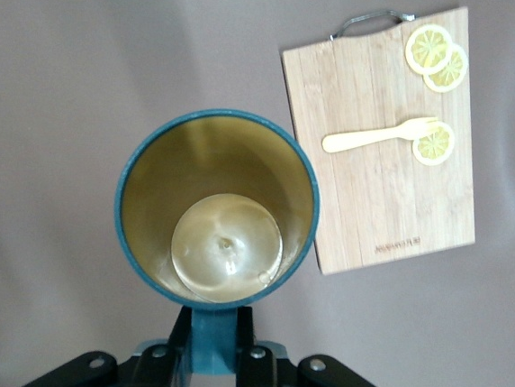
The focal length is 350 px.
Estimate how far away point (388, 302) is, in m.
0.576
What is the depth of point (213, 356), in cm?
13.6
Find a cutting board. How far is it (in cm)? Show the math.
Pixel: (391, 207)
Edge pixels: (374, 33), (414, 254)
Apparent size = √((414 - 374)² + (254 - 33)²) = 225 px
Real size ≈ 32.5 cm
Depth = focal length × real size / apparent size = 350 × 32.5 / 225 = 50.6 cm
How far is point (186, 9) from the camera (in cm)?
44.3
